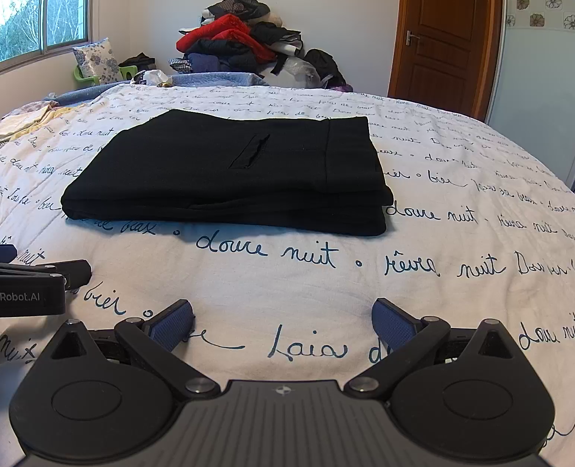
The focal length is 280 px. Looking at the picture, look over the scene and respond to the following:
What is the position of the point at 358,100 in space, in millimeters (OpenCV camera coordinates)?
(164, -307, 575)

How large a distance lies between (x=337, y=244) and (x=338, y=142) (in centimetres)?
10.5

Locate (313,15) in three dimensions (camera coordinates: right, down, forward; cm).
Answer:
(21.8, -180.8, 179.0)

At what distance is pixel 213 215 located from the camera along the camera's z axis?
0.596ft

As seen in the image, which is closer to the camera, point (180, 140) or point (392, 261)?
point (392, 261)

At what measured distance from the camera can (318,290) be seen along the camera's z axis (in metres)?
0.152

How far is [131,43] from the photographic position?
6.680ft

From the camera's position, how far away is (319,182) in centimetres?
18.3

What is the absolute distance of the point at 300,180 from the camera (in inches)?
7.14

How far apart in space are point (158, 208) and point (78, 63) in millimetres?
2471

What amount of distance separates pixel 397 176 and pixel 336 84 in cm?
200.3

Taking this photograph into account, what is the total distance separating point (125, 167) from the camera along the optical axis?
19.7cm

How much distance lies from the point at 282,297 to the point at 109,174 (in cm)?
16.9

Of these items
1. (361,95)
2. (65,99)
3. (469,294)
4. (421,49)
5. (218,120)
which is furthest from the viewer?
(421,49)

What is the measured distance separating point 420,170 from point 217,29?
5.931ft

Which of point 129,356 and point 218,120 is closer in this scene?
point 129,356

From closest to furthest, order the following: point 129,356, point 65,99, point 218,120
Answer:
point 129,356 → point 218,120 → point 65,99

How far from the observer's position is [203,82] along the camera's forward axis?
95.0 centimetres

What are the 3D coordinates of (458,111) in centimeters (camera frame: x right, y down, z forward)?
(154.3, -111.1, 199.9)

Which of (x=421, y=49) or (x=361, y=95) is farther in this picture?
(x=421, y=49)

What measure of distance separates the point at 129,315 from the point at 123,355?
6.5cm

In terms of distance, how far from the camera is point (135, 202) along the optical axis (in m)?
0.178

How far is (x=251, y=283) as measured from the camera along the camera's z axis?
15.4 cm
